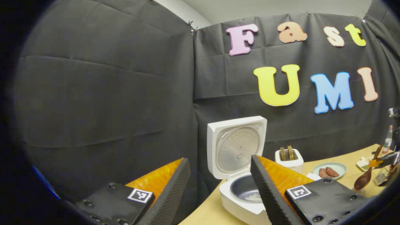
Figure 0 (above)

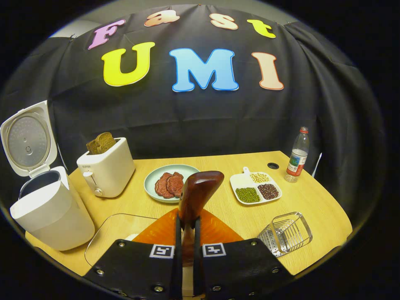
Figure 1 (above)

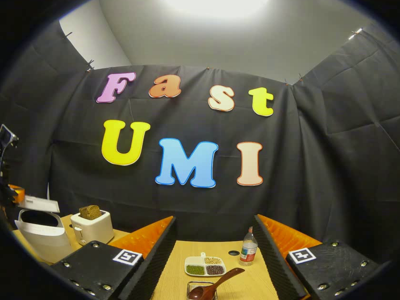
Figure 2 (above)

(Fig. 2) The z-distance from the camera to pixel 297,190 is 0.759 m.
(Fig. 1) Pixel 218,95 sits 0.628 m from the camera.
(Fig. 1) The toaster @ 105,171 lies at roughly 0.325 m from the camera.
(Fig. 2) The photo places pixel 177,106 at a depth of 1.000 m.
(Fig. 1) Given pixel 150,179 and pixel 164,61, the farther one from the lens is pixel 164,61.
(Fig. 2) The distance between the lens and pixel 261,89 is 1.086 m.
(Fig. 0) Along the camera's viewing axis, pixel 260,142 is 0.530 m out.
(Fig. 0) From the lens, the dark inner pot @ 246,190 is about 0.467 m away.
